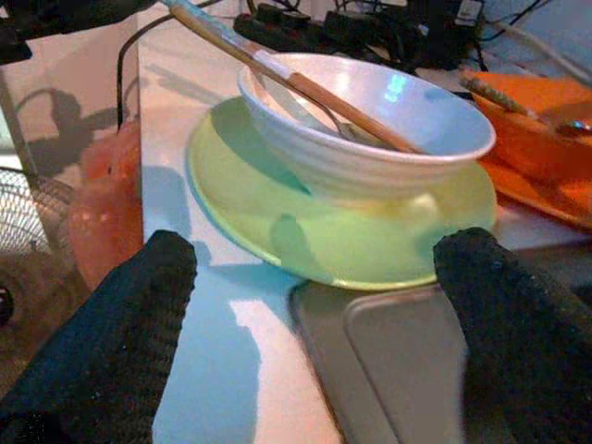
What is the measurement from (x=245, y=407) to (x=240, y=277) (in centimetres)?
6.3

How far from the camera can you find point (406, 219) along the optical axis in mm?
229

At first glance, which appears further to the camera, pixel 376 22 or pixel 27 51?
pixel 376 22

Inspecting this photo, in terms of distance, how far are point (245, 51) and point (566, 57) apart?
1.512 ft

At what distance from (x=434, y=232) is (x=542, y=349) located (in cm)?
16.7

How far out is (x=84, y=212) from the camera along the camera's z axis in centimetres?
43.1

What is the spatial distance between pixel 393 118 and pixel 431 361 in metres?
0.171

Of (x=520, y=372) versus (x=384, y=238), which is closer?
(x=520, y=372)

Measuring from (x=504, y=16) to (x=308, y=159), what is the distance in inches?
21.50

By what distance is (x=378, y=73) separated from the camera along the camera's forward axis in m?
0.276

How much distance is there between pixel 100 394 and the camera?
0.055 meters

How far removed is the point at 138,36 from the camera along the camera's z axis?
1.574ft

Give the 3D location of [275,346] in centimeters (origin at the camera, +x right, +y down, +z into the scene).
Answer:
(-0.7, 5.6, 15.9)

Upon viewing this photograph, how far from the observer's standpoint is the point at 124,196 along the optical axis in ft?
1.347

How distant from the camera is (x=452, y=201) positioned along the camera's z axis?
9.77 inches

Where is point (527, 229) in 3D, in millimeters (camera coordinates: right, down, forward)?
(169, 10, 264)

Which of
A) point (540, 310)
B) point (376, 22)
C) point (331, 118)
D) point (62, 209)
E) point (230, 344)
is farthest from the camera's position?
point (62, 209)

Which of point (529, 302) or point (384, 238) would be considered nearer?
point (529, 302)

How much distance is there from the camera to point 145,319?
6.8 cm

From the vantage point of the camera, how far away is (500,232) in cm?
25.5

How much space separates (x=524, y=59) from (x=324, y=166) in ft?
1.630

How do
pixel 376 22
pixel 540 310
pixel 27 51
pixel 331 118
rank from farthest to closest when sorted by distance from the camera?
pixel 376 22, pixel 331 118, pixel 27 51, pixel 540 310

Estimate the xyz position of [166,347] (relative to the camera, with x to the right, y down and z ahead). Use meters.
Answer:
(-0.026, 0.027, 0.077)
